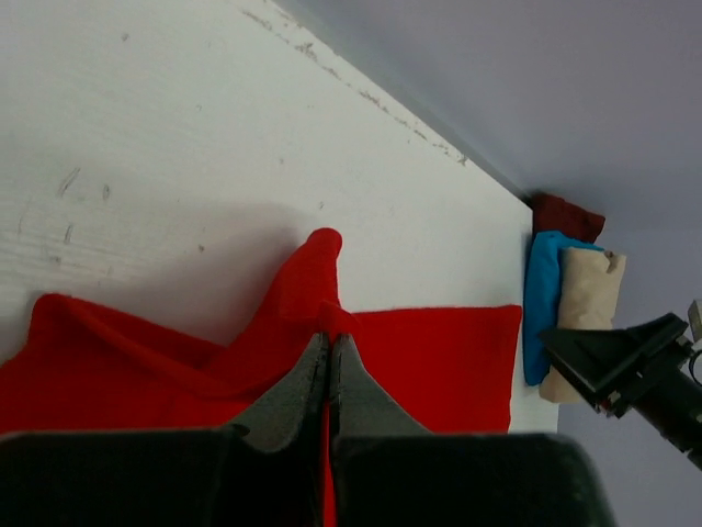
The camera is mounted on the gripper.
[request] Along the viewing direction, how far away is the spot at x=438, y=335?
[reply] 43.1 cm
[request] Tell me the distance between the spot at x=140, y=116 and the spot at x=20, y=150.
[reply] 5.5 cm
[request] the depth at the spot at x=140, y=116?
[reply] 21.2 cm
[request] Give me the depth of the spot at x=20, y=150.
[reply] 17.6 cm
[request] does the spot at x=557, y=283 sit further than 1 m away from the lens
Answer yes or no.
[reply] no
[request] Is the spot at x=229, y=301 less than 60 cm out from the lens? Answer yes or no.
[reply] yes
